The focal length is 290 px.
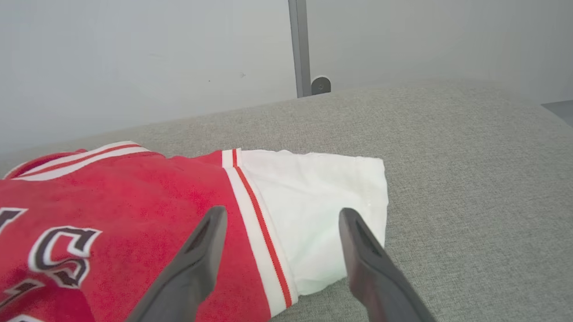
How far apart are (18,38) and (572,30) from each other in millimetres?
1082

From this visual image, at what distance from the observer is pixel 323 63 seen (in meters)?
0.600

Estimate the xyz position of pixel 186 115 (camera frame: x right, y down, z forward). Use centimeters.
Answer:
(-20.0, -9.1, 57.5)

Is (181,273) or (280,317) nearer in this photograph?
(181,273)

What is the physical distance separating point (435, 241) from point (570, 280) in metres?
0.071

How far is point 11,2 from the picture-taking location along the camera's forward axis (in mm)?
403

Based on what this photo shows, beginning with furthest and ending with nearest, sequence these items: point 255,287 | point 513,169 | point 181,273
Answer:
point 513,169, point 255,287, point 181,273

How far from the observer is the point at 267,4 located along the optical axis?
0.470m

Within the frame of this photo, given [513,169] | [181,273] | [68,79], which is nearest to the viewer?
[181,273]

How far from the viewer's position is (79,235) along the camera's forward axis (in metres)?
0.123

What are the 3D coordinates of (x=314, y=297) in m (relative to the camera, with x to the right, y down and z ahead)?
(0.017, 0.080, 0.167)

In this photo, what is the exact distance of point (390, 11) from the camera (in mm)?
552

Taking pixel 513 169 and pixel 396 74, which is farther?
pixel 396 74

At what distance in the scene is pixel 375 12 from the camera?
1.804ft

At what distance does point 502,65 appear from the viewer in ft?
2.169

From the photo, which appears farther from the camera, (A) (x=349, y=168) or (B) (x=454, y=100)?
(B) (x=454, y=100)

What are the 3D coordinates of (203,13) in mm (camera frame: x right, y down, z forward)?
(-134, -239, 465)

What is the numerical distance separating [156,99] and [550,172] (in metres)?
0.570

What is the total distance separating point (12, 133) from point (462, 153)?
2.463ft

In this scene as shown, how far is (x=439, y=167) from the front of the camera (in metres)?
0.232

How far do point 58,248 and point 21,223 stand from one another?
0.026 meters

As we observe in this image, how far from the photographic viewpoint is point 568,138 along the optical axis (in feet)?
0.803

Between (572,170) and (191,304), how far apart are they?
28.2 centimetres
